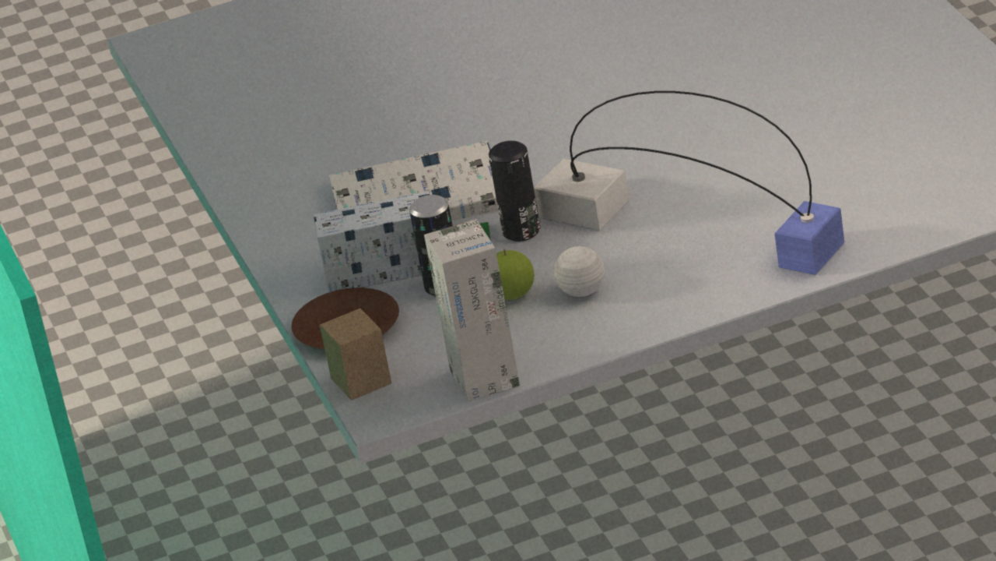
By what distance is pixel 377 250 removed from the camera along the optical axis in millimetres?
4778

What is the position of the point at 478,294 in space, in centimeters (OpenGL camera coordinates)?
(-2.5, -1.8, -446.4)

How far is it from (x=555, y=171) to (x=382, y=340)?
1.492 feet

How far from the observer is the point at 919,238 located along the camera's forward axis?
4.701 m

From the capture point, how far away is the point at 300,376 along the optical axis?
19.531 ft

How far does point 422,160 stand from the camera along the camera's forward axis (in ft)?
16.475

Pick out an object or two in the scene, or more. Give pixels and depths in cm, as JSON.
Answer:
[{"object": "plate", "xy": [341, 306], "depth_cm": 476.3}, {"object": "can", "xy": [514, 190], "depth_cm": 479.5}]

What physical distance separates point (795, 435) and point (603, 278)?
0.997m

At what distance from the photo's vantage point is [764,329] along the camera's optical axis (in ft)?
19.231

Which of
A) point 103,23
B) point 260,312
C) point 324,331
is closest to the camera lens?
point 324,331

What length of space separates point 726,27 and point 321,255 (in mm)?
826

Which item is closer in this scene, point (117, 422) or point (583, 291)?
point (583, 291)

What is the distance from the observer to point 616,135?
5.041m

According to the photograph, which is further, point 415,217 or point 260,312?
point 260,312

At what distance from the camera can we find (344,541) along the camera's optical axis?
5547 mm

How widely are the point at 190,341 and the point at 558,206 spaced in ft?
4.593

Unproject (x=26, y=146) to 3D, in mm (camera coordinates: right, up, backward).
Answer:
(-898, 254, -6755)

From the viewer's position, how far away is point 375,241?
187.80 inches
